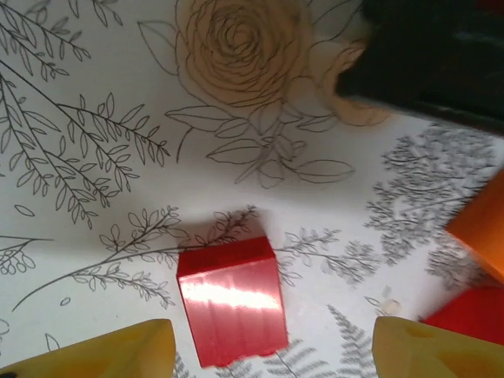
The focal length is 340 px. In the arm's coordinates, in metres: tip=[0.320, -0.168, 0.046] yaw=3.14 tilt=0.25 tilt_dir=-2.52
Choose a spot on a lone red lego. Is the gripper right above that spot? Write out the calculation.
Lone red lego: at (234, 300)
Going straight down, the gripper lands at: (262, 297)
Offset right in the image ≈ -0.010 m
Offset up in the image ≈ 0.001 m
Image right, in the arm's axes = (cos(yaw), sin(yaw)) = (cos(3.14), sin(3.14)) = (-1.000, 0.002)
Image up, in the arm's axes = (-sin(yaw), cos(yaw)) = (-0.002, -1.000)
Move = offset right × image right + offset up × image up = -0.010 × (-1.000, 0.002) + 0.001 × (-0.002, -1.000) = (0.010, -0.001) m
Target = tip + move = (0.320, -0.168) + (0.010, -0.001) = (0.330, -0.169) m
Distance to move = √(0.010² + (-0.001)²) = 0.010 m
Lined up (within 0.02 m)? 0.010 < 0.02, so yes
